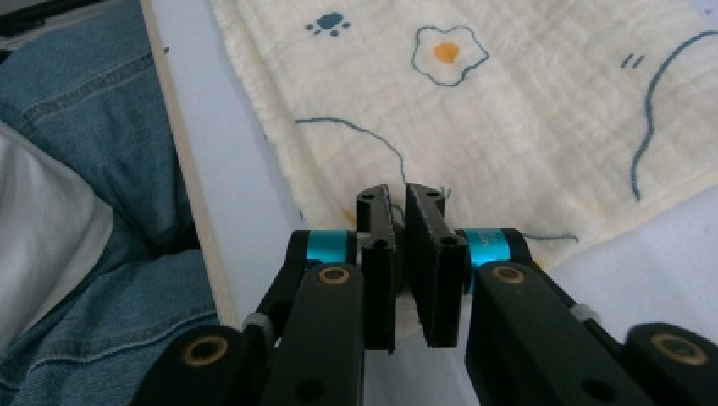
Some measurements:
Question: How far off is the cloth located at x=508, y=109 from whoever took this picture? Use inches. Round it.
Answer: 5 in

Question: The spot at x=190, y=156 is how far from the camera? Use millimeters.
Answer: 135 mm

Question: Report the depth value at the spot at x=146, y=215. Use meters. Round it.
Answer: 0.28 m

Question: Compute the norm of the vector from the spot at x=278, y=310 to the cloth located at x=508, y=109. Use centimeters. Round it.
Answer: 10 cm

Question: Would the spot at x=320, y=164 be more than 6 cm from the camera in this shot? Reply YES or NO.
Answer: YES

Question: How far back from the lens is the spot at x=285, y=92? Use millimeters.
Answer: 141 mm

